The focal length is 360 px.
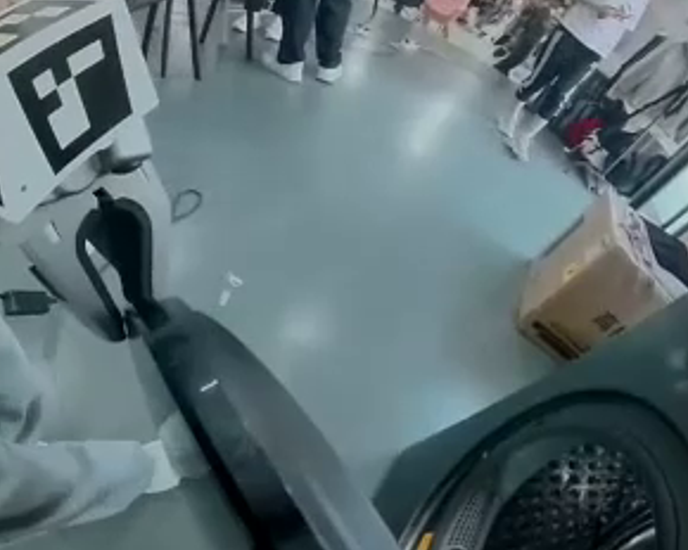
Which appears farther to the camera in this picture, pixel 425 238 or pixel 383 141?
pixel 383 141

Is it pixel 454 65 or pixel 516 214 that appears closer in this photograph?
pixel 516 214

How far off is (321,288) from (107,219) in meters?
0.871

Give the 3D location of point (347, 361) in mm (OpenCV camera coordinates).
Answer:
(11, 232, 954)

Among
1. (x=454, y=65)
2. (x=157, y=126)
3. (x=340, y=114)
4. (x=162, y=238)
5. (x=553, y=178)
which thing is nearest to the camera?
(x=162, y=238)

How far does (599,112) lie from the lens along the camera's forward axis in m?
2.713

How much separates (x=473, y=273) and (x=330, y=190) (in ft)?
2.039

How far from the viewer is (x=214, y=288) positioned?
3.150 ft

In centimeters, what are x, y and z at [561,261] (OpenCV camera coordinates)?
(79.8, -8.3, 126.0)

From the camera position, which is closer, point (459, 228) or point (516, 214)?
point (459, 228)

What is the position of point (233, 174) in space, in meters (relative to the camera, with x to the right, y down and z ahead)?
(-0.380, -0.366, 1.271)

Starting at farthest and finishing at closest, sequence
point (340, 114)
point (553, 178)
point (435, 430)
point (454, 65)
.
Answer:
point (454, 65), point (553, 178), point (340, 114), point (435, 430)

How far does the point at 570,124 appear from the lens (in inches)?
120.85

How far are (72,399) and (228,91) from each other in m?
1.491

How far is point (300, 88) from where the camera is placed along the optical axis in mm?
1845

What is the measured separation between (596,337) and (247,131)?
4.994ft

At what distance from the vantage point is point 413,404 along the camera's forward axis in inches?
37.01

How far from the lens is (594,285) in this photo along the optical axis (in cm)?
106.0

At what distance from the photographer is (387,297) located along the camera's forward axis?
1.149 metres

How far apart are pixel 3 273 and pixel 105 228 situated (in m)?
0.930

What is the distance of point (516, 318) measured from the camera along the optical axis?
1.322 meters

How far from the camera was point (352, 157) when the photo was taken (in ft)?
5.173

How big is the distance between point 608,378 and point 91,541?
924mm
